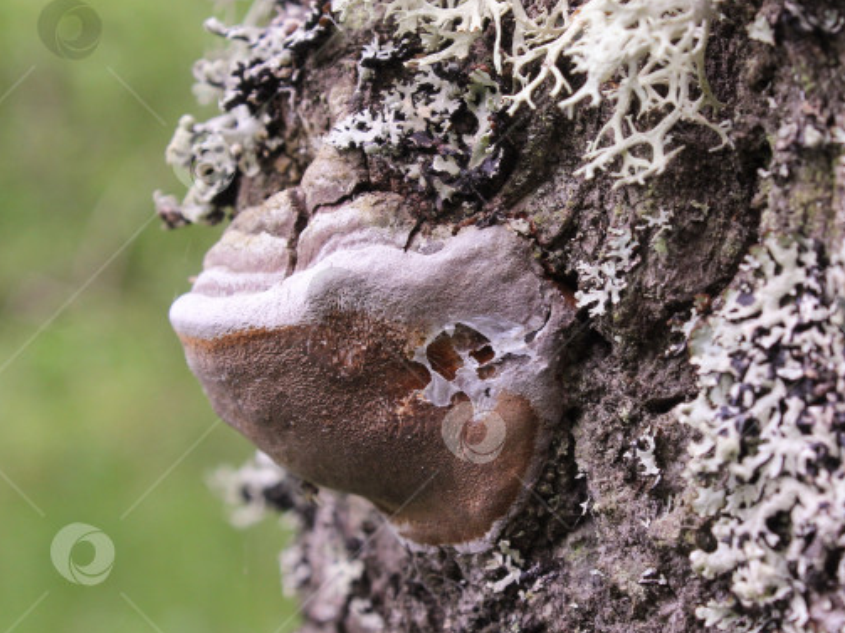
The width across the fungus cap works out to 2.2 inches.
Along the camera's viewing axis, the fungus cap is 7.7 inches out.
